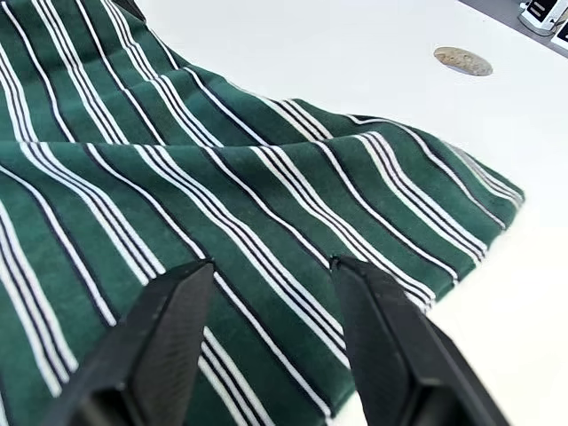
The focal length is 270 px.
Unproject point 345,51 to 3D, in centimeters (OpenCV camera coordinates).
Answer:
(6.3, -17.5, 26.6)

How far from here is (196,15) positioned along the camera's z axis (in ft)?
0.89

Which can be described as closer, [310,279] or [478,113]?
[310,279]

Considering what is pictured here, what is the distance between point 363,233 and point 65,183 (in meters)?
0.17

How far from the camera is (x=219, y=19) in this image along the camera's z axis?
10.73 inches

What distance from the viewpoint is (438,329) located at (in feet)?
0.20

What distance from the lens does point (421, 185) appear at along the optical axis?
16.6cm

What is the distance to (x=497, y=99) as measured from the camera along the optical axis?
24.7 centimetres

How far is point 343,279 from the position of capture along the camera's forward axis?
0.09m

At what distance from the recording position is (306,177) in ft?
0.52

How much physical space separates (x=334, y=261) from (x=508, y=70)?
333 millimetres

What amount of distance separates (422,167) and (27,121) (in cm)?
26.1

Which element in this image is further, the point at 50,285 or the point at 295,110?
the point at 295,110

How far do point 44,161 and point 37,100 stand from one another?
80 mm

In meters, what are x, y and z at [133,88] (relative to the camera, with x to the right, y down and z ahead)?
(-0.111, -0.106, 0.201)

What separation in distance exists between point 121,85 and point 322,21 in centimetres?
22.0

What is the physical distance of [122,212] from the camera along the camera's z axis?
14.4cm

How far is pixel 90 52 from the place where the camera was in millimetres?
213

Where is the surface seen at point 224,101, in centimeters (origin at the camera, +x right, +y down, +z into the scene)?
(-4.1, -9.2, 19.3)

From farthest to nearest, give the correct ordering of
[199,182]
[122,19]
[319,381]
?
1. [122,19]
2. [199,182]
3. [319,381]

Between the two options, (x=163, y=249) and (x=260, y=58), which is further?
(x=260, y=58)

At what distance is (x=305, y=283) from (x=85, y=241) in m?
0.11

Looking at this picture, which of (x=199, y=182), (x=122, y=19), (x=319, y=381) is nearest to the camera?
(x=319, y=381)
